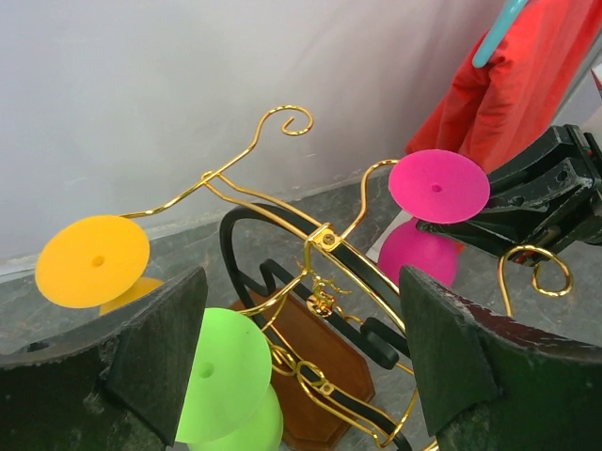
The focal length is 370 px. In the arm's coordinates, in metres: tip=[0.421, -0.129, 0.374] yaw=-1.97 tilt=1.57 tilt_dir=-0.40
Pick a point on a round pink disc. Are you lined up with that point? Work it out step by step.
Round pink disc: at (437, 185)
Spot straight below the gripper: (293, 433)
Gap right in the image ≈ 0.109 m
Gap up in the image ≈ 0.125 m
Image right, in the arm's axes = (cos(yaw), sin(yaw)) = (cos(-1.97), sin(-1.97)) = (-0.389, -0.921)
Image up, in the arm's axes = (-sin(yaw), cos(yaw)) = (0.921, -0.389)
Move = gap right × image right + gap up × image up = 0.109 × (-0.389, -0.921) + 0.125 × (0.921, -0.389) = (0.073, -0.149) m
New position = tip + move = (0.421, -0.129) + (0.073, -0.149) = (0.494, -0.278) m
Distance to move = √(0.073² + (-0.149)²) = 0.166 m
Lined up (within 0.02 m)? 0.166 ≥ 0.02, so no
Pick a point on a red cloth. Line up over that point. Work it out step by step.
Red cloth: at (499, 105)
Spot straight below the gripper: (293, 433)
Gap right in the image ≈ 0.176 m
Gap up in the image ≈ 0.203 m
Image right, in the arm's axes = (cos(yaw), sin(yaw)) = (cos(-1.97), sin(-1.97)) = (-0.389, -0.921)
Image up, in the arm's axes = (-sin(yaw), cos(yaw)) = (0.921, -0.389)
Move = gap right × image right + gap up × image up = 0.176 × (-0.389, -0.921) + 0.203 × (0.921, -0.389) = (0.118, -0.241) m
New position = tip + move = (0.421, -0.129) + (0.118, -0.241) = (0.539, -0.370) m
Distance to move = √(0.118² + (-0.241)²) = 0.268 m
Already lined up (within 0.02 m)? 0.268 ≥ 0.02, so no
